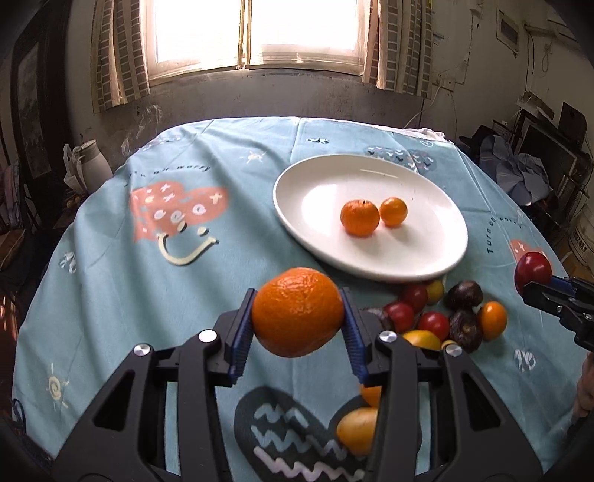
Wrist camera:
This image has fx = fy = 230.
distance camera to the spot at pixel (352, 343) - 0.09 meters
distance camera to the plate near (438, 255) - 0.23 meters
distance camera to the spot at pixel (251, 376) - 0.15 meters
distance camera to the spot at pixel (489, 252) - 0.24 meters
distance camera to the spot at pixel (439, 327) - 0.16 meters
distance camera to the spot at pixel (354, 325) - 0.09 meters
